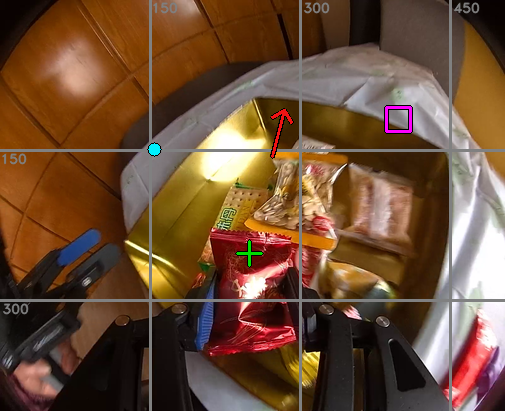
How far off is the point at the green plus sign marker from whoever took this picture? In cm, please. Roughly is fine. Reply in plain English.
Judging by eye, the point at the green plus sign marker is 11 centimetres from the camera.
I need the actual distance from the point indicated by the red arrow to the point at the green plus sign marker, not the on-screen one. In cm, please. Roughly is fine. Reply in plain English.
Going straight from the point indicated by the red arrow to the point at the green plus sign marker covers 22 centimetres.
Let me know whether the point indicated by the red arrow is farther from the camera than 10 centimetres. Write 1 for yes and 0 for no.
1
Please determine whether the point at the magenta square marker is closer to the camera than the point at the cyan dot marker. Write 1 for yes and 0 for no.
1
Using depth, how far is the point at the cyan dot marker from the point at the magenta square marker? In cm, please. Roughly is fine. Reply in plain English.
The Euclidean distance from the point at the cyan dot marker to the point at the magenta square marker measures 48 centimetres.
